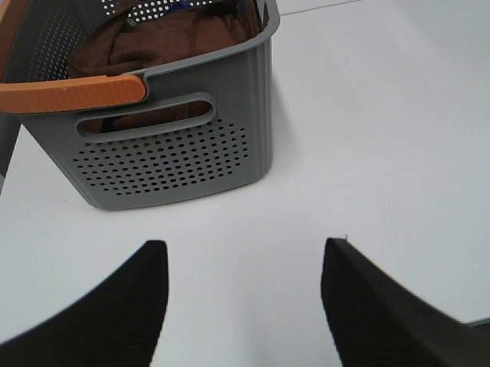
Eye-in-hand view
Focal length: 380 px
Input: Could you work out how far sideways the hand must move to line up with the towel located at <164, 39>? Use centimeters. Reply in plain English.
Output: The off-center distance of the towel located at <164, 39> from the gripper centerline is 9 centimeters left.
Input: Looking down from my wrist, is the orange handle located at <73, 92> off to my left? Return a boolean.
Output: true
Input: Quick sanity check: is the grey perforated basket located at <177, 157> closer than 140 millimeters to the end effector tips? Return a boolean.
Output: false
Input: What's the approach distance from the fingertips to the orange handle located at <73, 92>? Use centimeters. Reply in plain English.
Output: The approach-axis offset between the TCP and the orange handle located at <73, 92> is 19 centimeters.
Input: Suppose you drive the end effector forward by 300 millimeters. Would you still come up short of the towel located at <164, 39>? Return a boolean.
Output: true
